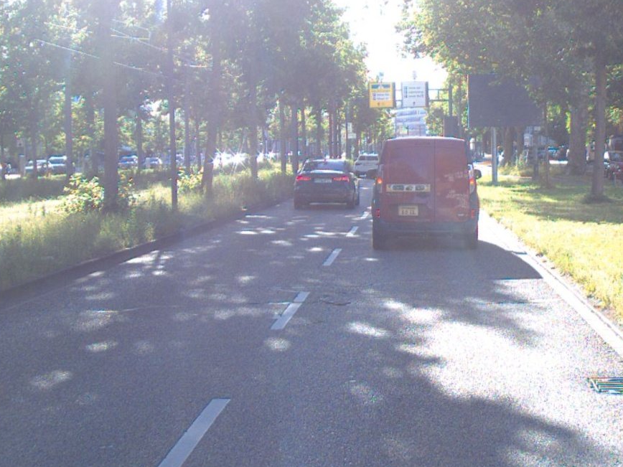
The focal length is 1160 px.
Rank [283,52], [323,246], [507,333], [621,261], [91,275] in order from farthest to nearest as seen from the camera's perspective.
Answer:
[283,52], [323,246], [91,275], [621,261], [507,333]

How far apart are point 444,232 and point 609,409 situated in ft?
35.4

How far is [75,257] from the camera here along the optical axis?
15.6 metres

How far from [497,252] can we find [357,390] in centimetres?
1064

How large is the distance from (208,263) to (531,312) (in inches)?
261

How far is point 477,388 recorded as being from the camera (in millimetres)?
7790

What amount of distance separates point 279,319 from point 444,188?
24.1ft

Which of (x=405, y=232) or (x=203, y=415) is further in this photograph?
(x=405, y=232)

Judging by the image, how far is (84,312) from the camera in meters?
12.0

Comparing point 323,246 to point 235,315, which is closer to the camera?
point 235,315

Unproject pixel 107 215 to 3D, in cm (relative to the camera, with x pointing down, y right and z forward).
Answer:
(-30, -347, 2034)

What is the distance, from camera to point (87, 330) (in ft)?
35.2

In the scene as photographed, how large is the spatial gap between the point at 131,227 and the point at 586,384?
12.2 meters

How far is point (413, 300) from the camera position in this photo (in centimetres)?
1236

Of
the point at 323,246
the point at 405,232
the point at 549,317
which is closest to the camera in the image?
the point at 549,317

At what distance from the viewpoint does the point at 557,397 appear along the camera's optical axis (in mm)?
7547

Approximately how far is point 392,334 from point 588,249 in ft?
22.8

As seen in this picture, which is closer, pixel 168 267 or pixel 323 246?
pixel 168 267

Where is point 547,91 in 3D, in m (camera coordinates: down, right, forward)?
(-4.96, 8.61, 41.69)

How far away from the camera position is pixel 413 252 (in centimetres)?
1811

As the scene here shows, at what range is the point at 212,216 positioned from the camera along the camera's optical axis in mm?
26093

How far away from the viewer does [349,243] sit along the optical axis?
2051 centimetres

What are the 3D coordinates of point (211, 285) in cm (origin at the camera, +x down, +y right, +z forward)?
(59, -118, 1412)
